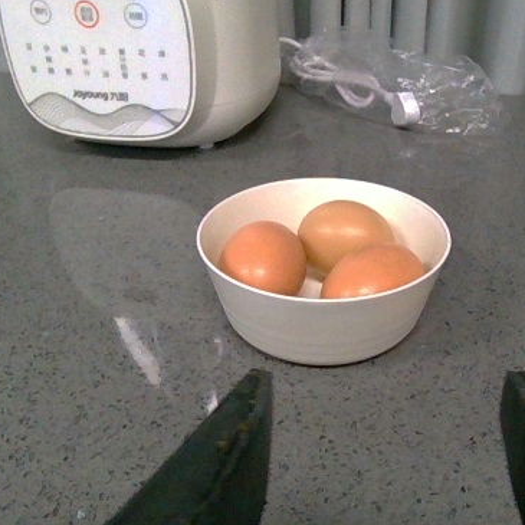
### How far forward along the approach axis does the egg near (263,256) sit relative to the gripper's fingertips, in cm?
Approximately 15.4 cm

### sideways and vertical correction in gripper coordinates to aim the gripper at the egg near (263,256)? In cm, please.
Left by 3.9 cm, then down by 6.3 cm

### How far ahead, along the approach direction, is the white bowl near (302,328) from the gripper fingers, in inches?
Approximately 4.4 in

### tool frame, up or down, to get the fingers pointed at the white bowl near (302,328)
Down

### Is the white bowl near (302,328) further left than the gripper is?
Yep

